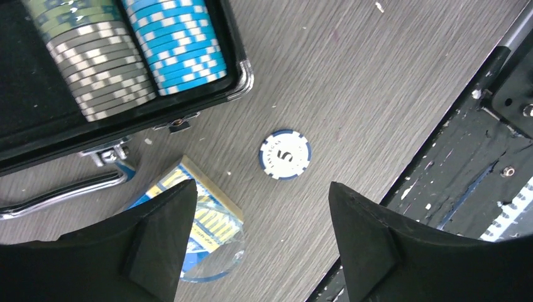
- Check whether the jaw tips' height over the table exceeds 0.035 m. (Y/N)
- Y.
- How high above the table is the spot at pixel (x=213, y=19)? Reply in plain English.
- It's 0.028 m up.
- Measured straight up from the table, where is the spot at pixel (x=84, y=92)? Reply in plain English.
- It's 0.047 m up.
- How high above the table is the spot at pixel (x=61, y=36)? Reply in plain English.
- Its height is 0.048 m.
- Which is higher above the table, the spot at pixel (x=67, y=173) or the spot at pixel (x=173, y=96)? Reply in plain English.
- The spot at pixel (x=173, y=96) is higher.
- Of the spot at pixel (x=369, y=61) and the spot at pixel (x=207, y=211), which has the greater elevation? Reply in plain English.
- The spot at pixel (x=207, y=211) is higher.
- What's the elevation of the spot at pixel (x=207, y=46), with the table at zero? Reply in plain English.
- It's 0.042 m up.
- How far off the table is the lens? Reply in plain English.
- It's 0.196 m up.
